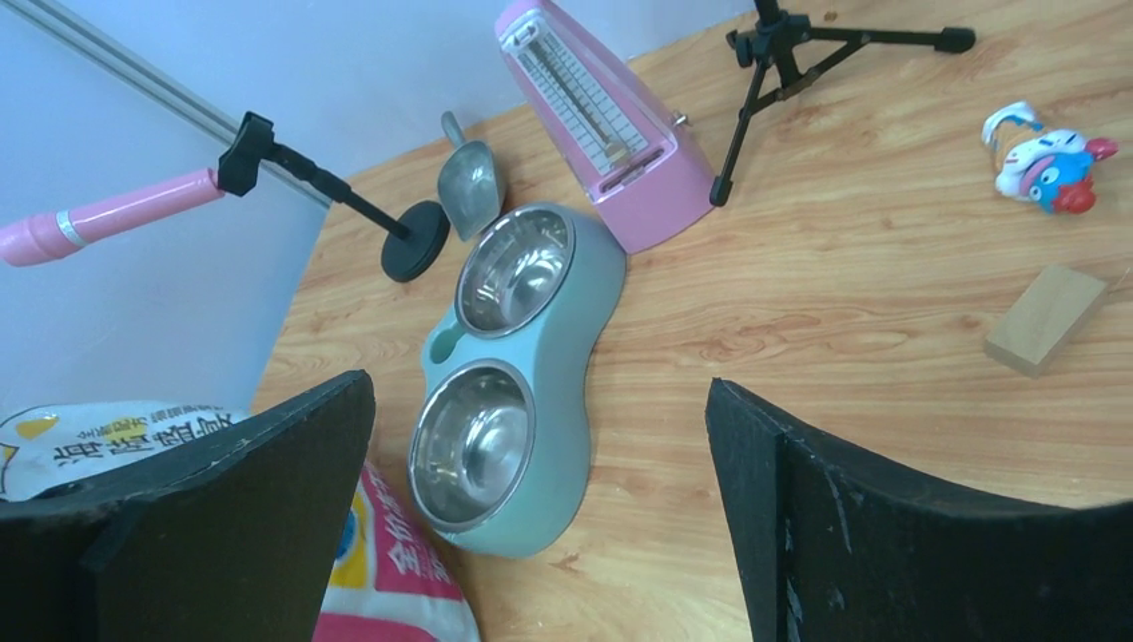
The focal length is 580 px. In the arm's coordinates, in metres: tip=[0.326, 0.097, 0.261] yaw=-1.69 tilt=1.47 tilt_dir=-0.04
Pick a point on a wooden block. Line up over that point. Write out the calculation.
Wooden block: at (1060, 301)
Spot straight below the gripper: (811, 544)
Gap right in the image ≈ 0.147 m
Gap up in the image ≈ 0.091 m
Image right, in the arm's axes = (cos(yaw), sin(yaw)) = (cos(-1.69), sin(-1.69)) = (-0.119, -0.993)
Image up, in the arm's axes = (-sin(yaw), cos(yaw)) = (0.993, -0.119)
Move = gap right · image right + gap up · image up = 0.147 · (-0.119, -0.993) + 0.091 · (0.993, -0.119) = (0.073, -0.157) m
Goal = tip + move = (0.326, 0.097) + (0.073, -0.157) = (0.399, -0.060) m
Distance to move = √(0.073² + (-0.157)²) = 0.173 m
Already lined up (within 0.02 m)? 0.173 ≥ 0.02, so no
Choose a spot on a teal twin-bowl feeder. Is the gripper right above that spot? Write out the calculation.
Teal twin-bowl feeder: at (501, 434)
Spot straight below the gripper: (811, 544)
Gap right in the image ≈ -0.223 m
Gap up in the image ≈ 0.110 m
Image right, in the arm's axes = (cos(yaw), sin(yaw)) = (cos(-1.69), sin(-1.69)) = (-0.119, -0.993)
Image up, in the arm's axes = (-sin(yaw), cos(yaw)) = (0.993, -0.119)
Move = gap right · image right + gap up · image up = -0.223 · (-0.119, -0.993) + 0.110 · (0.993, -0.119) = (0.136, 0.208) m
Goal = tip + move = (0.326, 0.097) + (0.136, 0.208) = (0.462, 0.305) m
Distance to move = √(0.136² + 0.208²) = 0.249 m
Lined up (within 0.02 m)? 0.249 ≥ 0.02, so no
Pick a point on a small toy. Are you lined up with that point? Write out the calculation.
Small toy: at (1044, 157)
Spot straight below the gripper: (811, 544)
Gap right in the image ≈ 0.168 m
Gap up in the image ≈ 0.166 m
Image right, in the arm's axes = (cos(yaw), sin(yaw)) = (cos(-1.69), sin(-1.69)) = (-0.119, -0.993)
Image up, in the arm's axes = (-sin(yaw), cos(yaw)) = (0.993, -0.119)
Move = gap right · image right + gap up · image up = 0.168 · (-0.119, -0.993) + 0.166 · (0.993, -0.119) = (0.145, -0.187) m
Goal = tip + move = (0.326, 0.097) + (0.145, -0.187) = (0.471, -0.090) m
Distance to move = √(0.145² + (-0.187)²) = 0.237 m
Lined up (within 0.02 m)? 0.237 ≥ 0.02, so no
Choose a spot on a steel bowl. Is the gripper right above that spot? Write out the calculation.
Steel bowl: at (517, 264)
Spot straight below the gripper: (811, 544)
Gap right in the image ≈ -0.195 m
Gap up in the image ≈ 0.262 m
Image right, in the arm's axes = (cos(yaw), sin(yaw)) = (cos(-1.69), sin(-1.69)) = (-0.119, -0.993)
Image up, in the arm's axes = (-sin(yaw), cos(yaw)) = (0.993, -0.119)
Move = gap right · image right + gap up · image up = -0.195 · (-0.119, -0.993) + 0.262 · (0.993, -0.119) = (0.283, 0.162) m
Goal = tip + move = (0.326, 0.097) + (0.283, 0.162) = (0.609, 0.259) m
Distance to move = √(0.283² + 0.162²) = 0.326 m
Lined up (within 0.02 m)? 0.326 ≥ 0.02, so no
